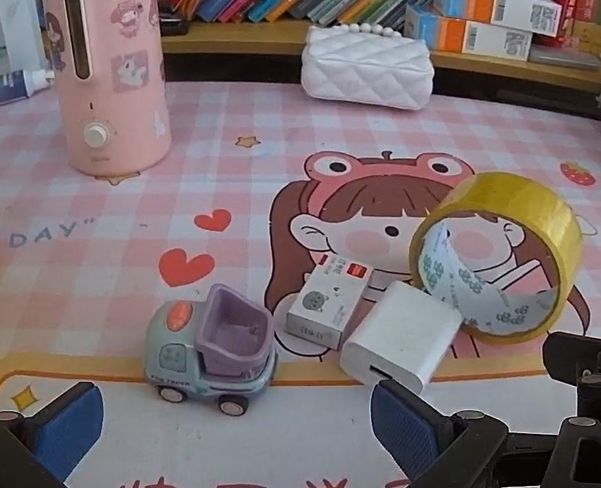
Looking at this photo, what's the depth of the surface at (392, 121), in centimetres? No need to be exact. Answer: 47 centimetres
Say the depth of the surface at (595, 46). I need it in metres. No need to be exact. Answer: 0.61 metres
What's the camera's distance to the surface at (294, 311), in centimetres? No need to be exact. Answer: 26 centimetres
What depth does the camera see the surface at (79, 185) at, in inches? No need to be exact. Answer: 14 inches
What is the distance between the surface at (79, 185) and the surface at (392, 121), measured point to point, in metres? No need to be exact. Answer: 0.29 metres
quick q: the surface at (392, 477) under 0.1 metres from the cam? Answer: No
